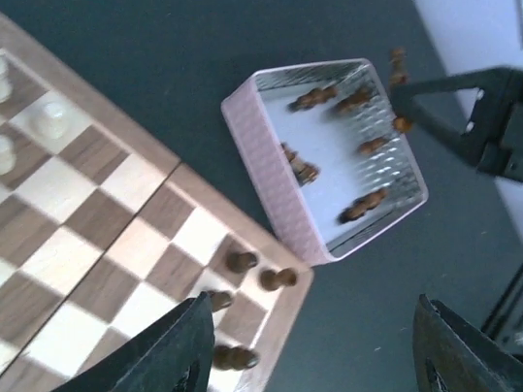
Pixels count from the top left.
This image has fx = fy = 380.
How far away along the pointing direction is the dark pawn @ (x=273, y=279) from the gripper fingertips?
15 centimetres.
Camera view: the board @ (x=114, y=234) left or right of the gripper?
Left.
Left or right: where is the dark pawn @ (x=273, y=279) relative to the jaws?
Left.
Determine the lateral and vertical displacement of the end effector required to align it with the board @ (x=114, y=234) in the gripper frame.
12 centimetres to the left; 6 centimetres down.
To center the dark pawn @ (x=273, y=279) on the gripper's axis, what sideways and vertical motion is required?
3 centimetres to the left; 11 centimetres down.
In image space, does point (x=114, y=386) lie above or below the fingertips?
Below.
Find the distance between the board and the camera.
23 centimetres.
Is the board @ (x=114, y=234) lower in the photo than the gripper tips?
No.
